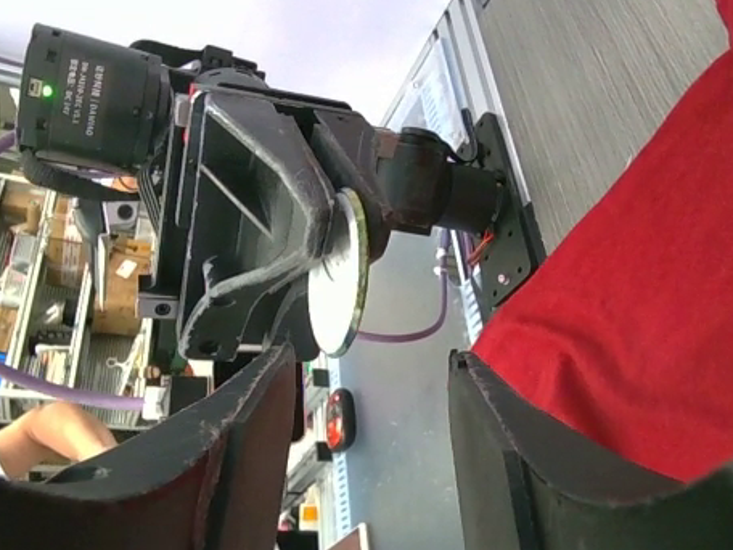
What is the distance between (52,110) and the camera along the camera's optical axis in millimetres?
267

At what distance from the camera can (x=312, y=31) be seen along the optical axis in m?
0.792

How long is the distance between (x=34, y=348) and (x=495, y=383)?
3942 mm

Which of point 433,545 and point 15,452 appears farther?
point 15,452

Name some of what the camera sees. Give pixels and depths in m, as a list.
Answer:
- brooch (339, 274): 0.151 m

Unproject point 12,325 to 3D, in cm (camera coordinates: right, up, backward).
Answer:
(-198.0, -28.4, -353.3)

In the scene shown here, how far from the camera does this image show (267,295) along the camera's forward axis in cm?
22.3

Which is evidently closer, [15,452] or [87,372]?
[15,452]

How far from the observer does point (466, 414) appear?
0.357 ft

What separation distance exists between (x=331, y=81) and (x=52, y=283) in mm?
3508

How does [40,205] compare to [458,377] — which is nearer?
[458,377]

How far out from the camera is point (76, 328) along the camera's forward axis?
365.8 centimetres

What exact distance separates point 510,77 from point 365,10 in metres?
0.245

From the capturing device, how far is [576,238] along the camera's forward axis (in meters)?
0.494

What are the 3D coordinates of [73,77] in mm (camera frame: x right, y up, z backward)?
(-124, 83, -268)

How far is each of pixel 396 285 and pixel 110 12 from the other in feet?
1.539

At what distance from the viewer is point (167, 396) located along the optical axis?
0.284 m

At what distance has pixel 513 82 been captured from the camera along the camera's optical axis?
621 millimetres
